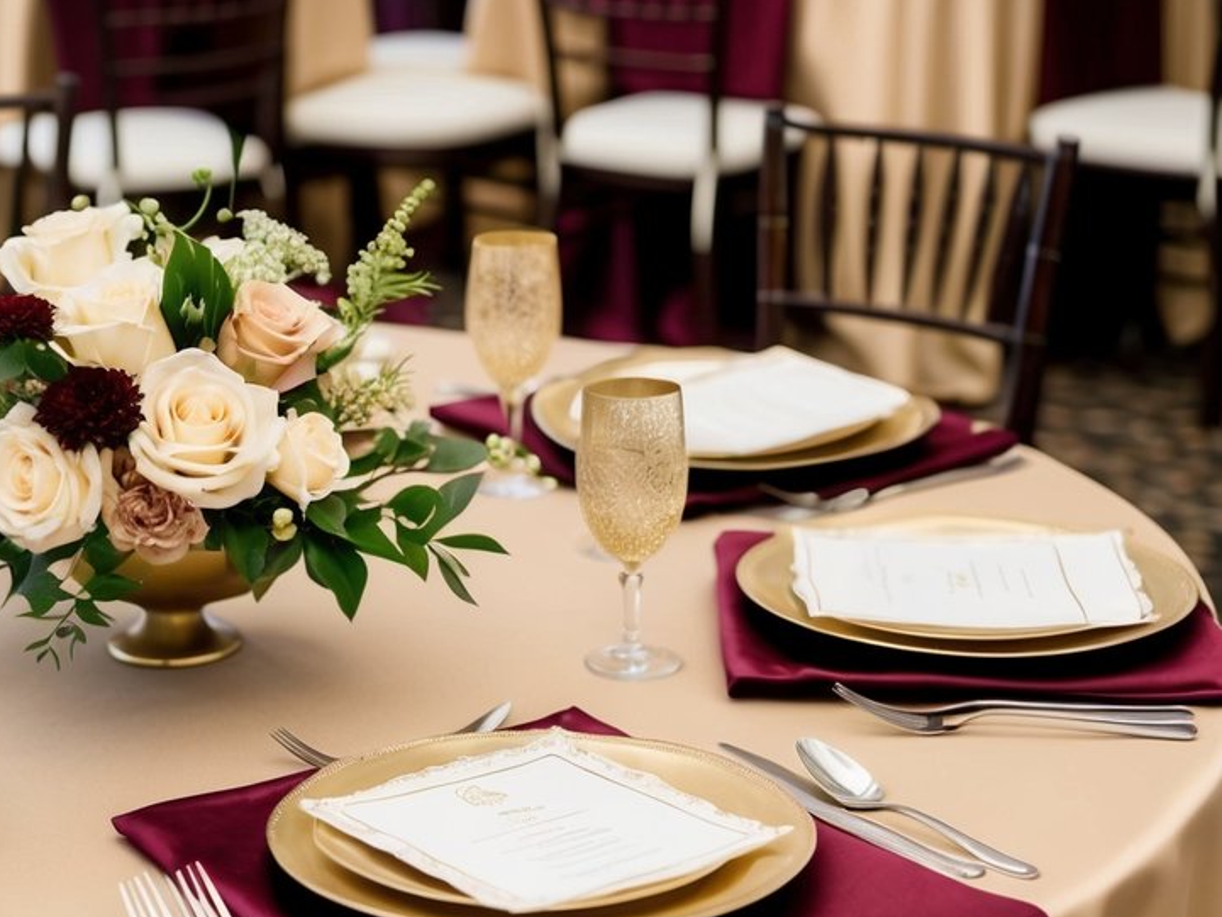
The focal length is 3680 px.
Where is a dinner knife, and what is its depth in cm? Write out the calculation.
Position in the image: (856, 821)
Opposite edges: (721, 746), (973, 880)
Apparent size = √((973 − 721)² + (880 − 746)²) = 285 px
Actual size ≈ 16.8 cm
Depth = focal length × actual size / apparent size = 3680 × 16.8 / 285 = 216.9 cm
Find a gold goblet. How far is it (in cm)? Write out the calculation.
Position in the image: (631, 499)
Opposite edges: (631, 678), (633, 378)
Apparent size = √((633 − 631)² + (678 − 378)²) = 300 px
Actual size ≈ 19.0 cm
Depth = focal length × actual size / apparent size = 3680 × 19.0 / 300 = 233.1 cm
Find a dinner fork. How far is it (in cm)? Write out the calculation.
Position in the image: (1027, 709)
Opposite edges: (833, 694), (1195, 726)
Apparent size = √((1195 − 833)² + (726 − 694)²) = 363 px
Actual size ≈ 23.1 cm
Depth = focal length × actual size / apparent size = 3680 × 23.1 / 363 = 234.2 cm
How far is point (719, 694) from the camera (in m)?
2.383
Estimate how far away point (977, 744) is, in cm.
231.4
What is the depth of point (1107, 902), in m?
2.105
